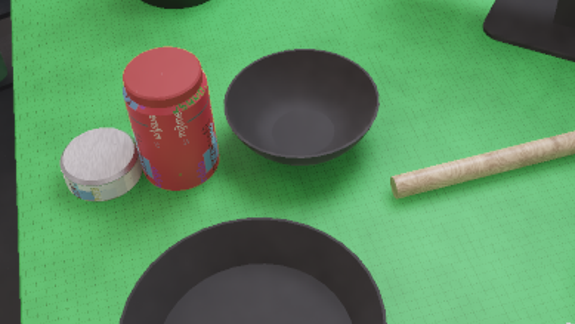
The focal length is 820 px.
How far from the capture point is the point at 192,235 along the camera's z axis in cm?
80.7

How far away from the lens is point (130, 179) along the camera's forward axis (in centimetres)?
89.6

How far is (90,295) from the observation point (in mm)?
822

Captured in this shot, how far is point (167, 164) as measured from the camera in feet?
2.84

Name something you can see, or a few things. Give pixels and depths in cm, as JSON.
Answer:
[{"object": "can", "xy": [101, 164], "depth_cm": 88.9}, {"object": "bowl", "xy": [302, 105], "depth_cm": 97.6}]

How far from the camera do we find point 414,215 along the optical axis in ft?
2.84

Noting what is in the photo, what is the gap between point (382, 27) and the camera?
3.519ft

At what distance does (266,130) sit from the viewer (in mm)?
951

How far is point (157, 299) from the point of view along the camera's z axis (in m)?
0.79
